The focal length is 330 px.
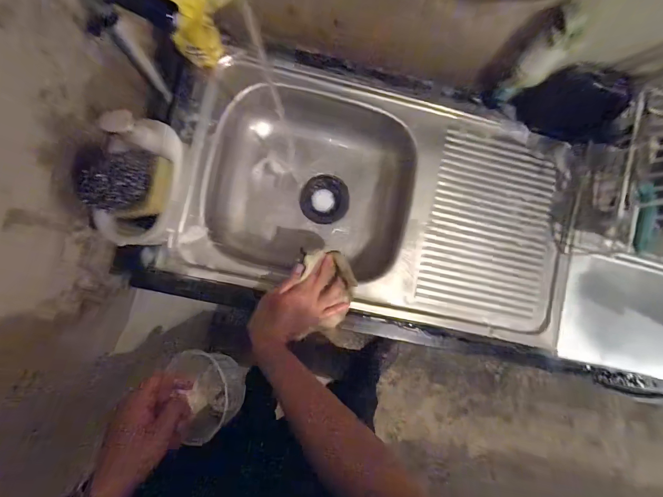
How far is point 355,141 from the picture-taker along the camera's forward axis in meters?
0.686

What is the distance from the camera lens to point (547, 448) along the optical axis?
1.509 metres

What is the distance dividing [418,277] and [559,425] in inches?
56.17

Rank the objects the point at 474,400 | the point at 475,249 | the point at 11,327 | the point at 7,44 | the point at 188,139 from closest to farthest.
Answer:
1. the point at 7,44
2. the point at 11,327
3. the point at 188,139
4. the point at 475,249
5. the point at 474,400

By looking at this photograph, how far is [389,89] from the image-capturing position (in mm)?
649

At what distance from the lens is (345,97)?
2.163 feet

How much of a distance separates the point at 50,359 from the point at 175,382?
200mm

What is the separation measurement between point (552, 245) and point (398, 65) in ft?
1.504

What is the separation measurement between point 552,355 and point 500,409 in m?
1.188

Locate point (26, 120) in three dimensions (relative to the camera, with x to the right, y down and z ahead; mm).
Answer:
(-340, -142, 362)

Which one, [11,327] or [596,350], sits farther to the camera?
[596,350]

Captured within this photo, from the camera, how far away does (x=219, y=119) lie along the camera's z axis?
59.6 centimetres

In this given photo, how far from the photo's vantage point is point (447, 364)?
157.9 centimetres

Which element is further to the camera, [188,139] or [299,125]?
[299,125]

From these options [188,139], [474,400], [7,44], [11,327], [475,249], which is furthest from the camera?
[474,400]

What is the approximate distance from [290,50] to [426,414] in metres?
1.619

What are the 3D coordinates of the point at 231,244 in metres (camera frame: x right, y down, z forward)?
(-0.202, -0.009, 0.656)

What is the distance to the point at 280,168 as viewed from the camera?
69.4cm

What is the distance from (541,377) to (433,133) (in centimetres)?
139.8

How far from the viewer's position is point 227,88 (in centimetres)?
59.5

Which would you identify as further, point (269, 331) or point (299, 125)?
point (299, 125)

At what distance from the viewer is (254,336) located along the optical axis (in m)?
0.505

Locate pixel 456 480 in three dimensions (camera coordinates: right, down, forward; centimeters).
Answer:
(62.4, 115.8, 162.4)
